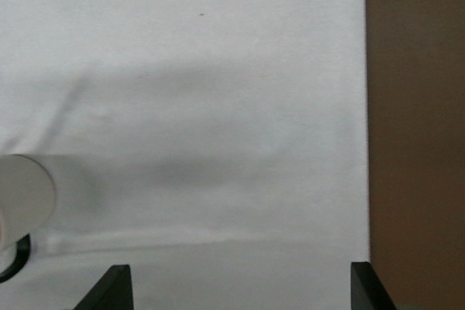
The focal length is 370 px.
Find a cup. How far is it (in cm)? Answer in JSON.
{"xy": [6, 193], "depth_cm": 34.2}
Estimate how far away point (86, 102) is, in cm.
39.3
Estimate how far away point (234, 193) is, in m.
0.405
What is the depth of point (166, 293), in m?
0.435
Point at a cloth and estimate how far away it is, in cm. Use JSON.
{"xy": [176, 68], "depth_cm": 38.1}
